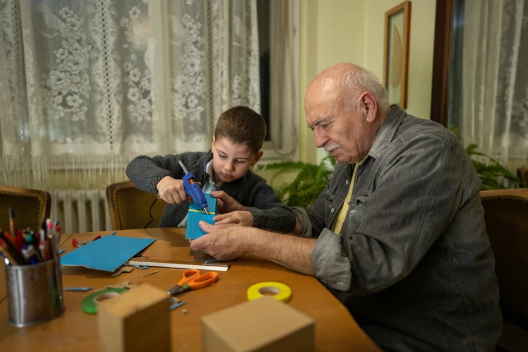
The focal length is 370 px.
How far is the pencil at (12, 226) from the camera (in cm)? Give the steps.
Opposite edges: (11, 207), (13, 241)
Real size across the line of sight ~ 7.0 cm
Apparent size = sqrt((13 - 11)**2 + (241 - 207)**2) = 34 px
Distance = focal length * real size / apparent size = 370 * 7.0 / 34 = 76.2 cm
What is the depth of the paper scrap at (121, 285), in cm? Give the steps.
Opposite edges: (108, 285), (136, 286)
Real size across the line of sight ~ 7.3 cm
Apparent size = sqrt((136 - 108)**2 + (286 - 285)**2) = 28 px
Distance = focal length * real size / apparent size = 370 * 7.3 / 28 = 96.5 cm
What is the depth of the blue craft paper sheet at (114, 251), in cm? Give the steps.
Opposite edges: (61, 263), (155, 239)
Real size across the line of sight ~ 30.7 cm
Apparent size = sqrt((155 - 61)**2 + (263 - 239)**2) = 97 px
Distance = focal length * real size / apparent size = 370 * 30.7 / 97 = 117.1 cm
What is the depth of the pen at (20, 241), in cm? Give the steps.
Opposite edges: (16, 229), (21, 248)
Real size across the line of sight ~ 3.9 cm
Apparent size = sqrt((21 - 16)**2 + (248 - 229)**2) = 20 px
Distance = focal length * real size / apparent size = 370 * 3.9 / 20 = 72.2 cm
